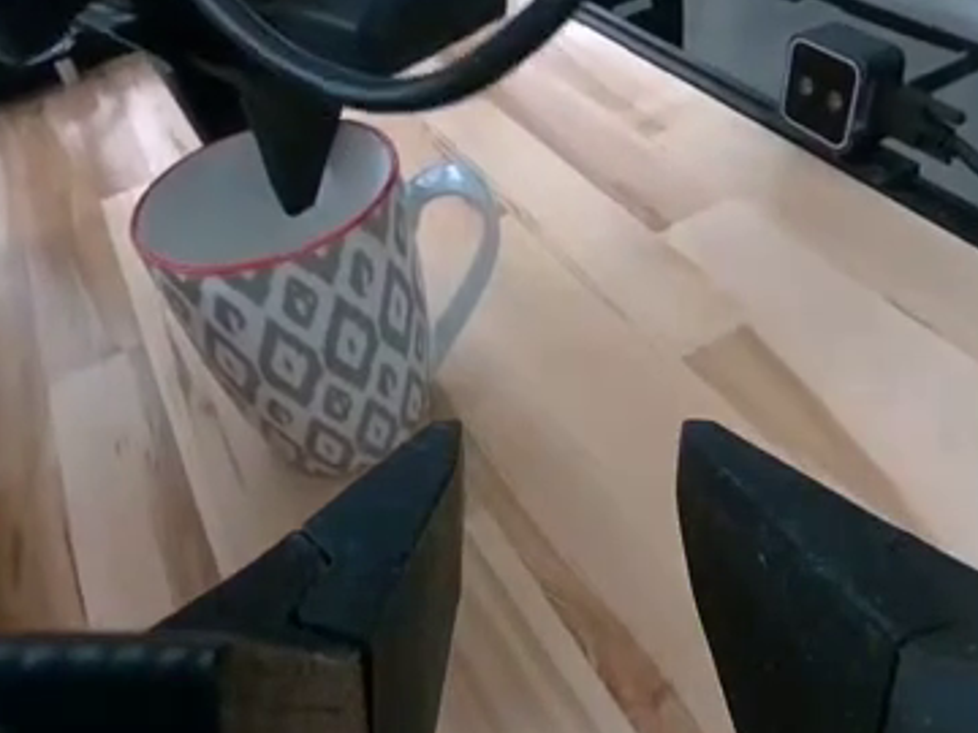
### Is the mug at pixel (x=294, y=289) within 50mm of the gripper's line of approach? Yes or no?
no

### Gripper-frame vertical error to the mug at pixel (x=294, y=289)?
down 25mm

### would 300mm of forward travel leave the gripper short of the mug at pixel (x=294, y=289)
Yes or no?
no

